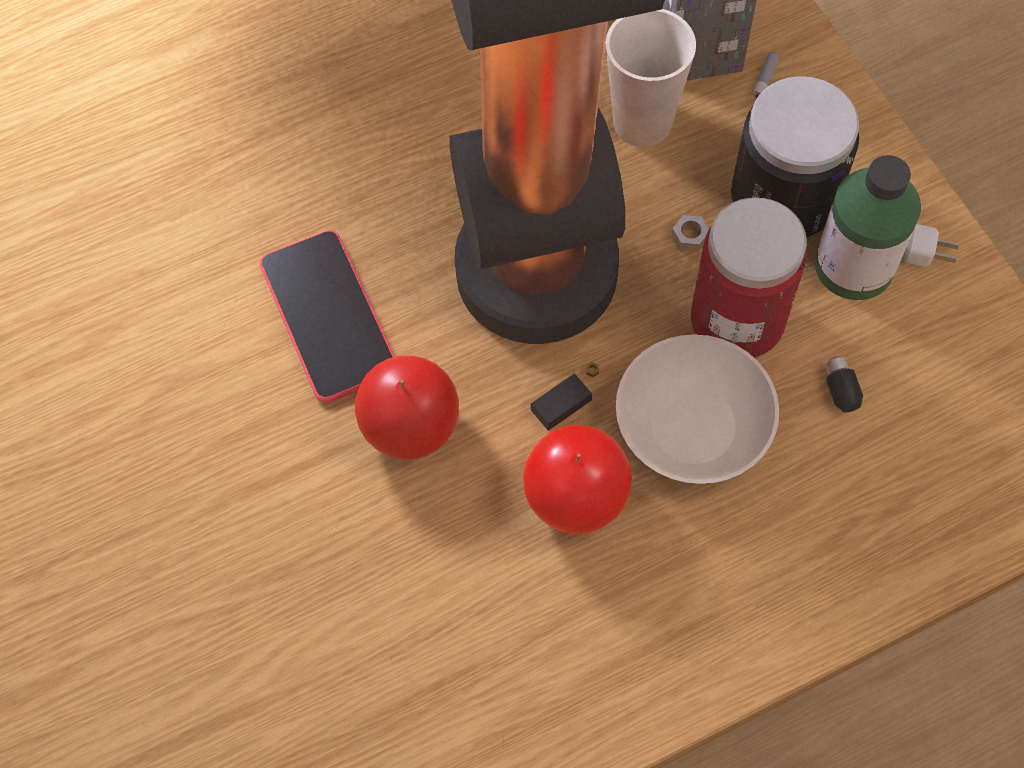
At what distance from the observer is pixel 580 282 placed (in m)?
1.167

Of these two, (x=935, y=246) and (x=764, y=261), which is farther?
(x=935, y=246)

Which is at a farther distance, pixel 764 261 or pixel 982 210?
pixel 982 210

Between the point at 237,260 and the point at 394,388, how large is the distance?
0.704ft

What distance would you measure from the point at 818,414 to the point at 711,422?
83 mm

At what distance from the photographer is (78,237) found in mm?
1233

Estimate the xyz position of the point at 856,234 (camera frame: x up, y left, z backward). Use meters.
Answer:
(0.110, -0.254, -1.115)

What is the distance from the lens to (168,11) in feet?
4.359

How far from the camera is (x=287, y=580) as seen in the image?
1.107 m

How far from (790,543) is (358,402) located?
0.334 m

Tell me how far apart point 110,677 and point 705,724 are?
0.423 metres

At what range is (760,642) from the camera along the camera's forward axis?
1081 mm

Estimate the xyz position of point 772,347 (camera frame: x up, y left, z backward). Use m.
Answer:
(0.028, -0.202, -1.171)

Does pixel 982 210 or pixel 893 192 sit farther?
pixel 982 210

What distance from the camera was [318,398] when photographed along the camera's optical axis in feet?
3.813

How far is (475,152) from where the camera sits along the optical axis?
41.31 inches

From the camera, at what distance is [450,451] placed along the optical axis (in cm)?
114.8
